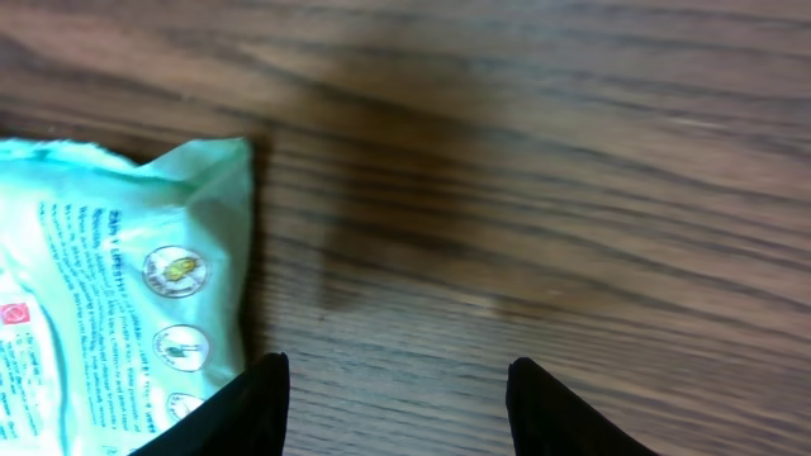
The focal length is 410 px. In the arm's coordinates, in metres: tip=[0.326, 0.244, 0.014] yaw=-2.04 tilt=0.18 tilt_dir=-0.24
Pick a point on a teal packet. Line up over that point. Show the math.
Teal packet: at (124, 233)
Spot straight below the gripper: (404, 333)
Gap right in the image ≈ -0.062 m
Gap up in the image ≈ 0.032 m
Image right, in the arm's axes = (cos(yaw), sin(yaw)) = (cos(-2.04), sin(-2.04)) = (-0.452, -0.892)
Image up, in the arm's axes = (-sin(yaw), cos(yaw)) = (0.892, -0.452)
Move = gap right × image right + gap up × image up = -0.062 × (-0.452, -0.892) + 0.032 × (0.892, -0.452) = (0.057, 0.041) m
New position = tip + move = (0.326, 0.244) + (0.057, 0.041) = (0.383, 0.285) m
Distance to move = √(0.057² + 0.041²) = 0.070 m
Lined up before the move (within 0.02 m)? 0.070 ≥ 0.02, so no
